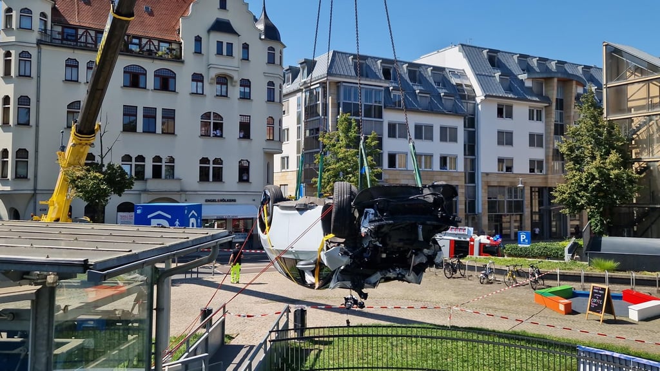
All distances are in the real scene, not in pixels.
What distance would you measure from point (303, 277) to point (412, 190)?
2808mm

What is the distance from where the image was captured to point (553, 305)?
2014 centimetres

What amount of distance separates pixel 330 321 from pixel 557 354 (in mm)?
7661

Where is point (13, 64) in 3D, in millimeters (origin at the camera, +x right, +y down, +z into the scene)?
(-20781, -7928, 34938)

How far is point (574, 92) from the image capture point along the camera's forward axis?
2231 inches

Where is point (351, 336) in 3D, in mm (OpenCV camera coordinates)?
(462, 3232, 11391)

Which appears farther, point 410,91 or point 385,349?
point 410,91

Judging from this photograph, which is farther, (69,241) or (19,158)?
(19,158)

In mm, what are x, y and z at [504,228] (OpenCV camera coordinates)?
(18153, 4513, 55250)

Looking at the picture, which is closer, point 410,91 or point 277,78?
point 277,78

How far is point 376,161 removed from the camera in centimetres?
4619

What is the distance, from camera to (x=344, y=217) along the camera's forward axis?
374 inches

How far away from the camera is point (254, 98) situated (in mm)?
42094

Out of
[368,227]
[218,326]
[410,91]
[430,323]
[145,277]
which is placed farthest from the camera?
[410,91]

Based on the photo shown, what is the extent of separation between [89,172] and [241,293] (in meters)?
14.4

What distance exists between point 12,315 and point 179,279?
22.0m

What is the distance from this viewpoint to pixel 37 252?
480 cm

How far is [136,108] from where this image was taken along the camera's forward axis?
38.2 meters

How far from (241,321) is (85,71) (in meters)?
27.0

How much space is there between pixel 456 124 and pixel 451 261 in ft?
87.1

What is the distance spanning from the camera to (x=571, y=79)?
56.5 meters

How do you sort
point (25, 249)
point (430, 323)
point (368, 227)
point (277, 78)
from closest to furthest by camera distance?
point (25, 249)
point (368, 227)
point (430, 323)
point (277, 78)

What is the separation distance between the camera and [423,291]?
77.9ft
